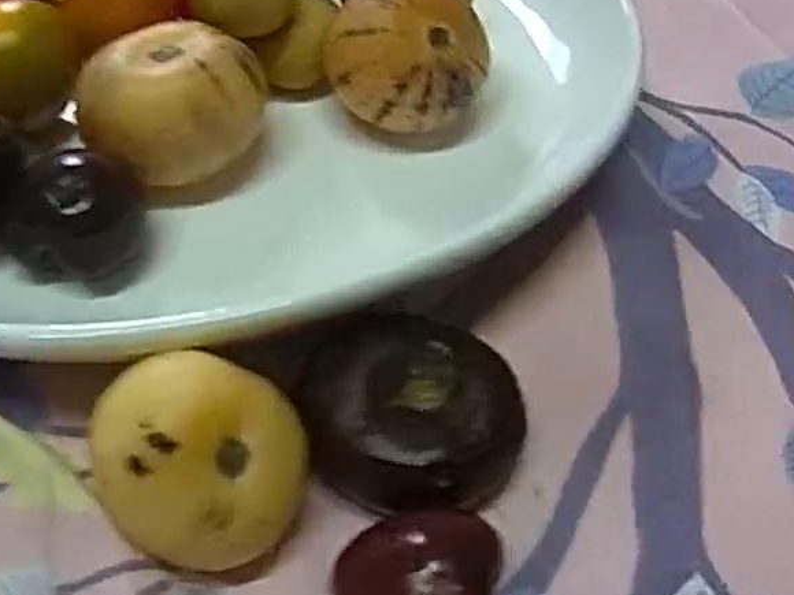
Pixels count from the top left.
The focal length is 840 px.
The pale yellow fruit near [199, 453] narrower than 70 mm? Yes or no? yes
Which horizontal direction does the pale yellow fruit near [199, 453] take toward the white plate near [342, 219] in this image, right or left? right
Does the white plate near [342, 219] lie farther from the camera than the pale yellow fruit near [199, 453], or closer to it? farther
